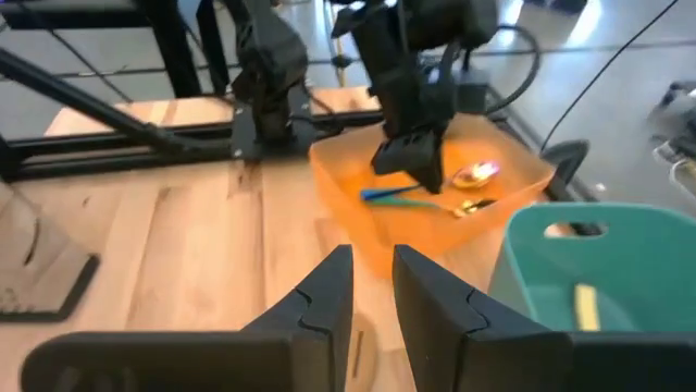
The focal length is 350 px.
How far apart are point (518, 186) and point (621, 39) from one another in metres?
3.556

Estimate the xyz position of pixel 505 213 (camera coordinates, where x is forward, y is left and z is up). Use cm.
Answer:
(42.9, -19.6, -2.0)

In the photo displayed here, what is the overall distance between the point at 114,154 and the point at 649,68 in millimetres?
3517

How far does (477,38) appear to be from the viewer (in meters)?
0.295

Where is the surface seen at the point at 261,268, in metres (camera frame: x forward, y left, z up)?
(0.396, 0.094, -0.079)

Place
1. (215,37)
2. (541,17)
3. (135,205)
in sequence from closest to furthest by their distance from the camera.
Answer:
(135,205), (215,37), (541,17)

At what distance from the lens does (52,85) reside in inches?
15.63

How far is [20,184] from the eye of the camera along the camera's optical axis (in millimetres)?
468

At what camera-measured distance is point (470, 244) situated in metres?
0.430

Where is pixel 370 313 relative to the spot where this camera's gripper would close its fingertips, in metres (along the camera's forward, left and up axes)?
(0.255, -0.015, -0.101)

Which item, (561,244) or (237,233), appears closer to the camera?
(561,244)

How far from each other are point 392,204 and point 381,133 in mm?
99

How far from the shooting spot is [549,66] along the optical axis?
8.640ft

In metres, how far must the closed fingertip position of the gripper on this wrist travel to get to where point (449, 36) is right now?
0.263

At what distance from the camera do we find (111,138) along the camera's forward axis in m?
0.511

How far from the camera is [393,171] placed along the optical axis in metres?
0.342

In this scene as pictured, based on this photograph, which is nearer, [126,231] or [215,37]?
[126,231]

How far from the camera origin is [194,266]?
39.6 centimetres

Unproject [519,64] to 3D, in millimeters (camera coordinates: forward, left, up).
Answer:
(2650, -1321, 1009)

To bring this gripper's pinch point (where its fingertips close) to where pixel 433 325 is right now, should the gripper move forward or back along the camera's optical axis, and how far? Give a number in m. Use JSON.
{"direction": "back", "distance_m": 0.039}

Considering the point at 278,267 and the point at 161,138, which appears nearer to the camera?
the point at 278,267

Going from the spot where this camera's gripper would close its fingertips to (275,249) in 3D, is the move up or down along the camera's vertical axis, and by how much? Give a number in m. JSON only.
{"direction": "down", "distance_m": 0.043}

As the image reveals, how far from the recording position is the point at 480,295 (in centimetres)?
7.1

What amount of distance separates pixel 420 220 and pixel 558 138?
6.424 feet

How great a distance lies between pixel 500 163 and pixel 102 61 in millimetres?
2950

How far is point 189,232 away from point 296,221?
0.130 metres

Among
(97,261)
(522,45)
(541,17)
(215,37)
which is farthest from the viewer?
(541,17)
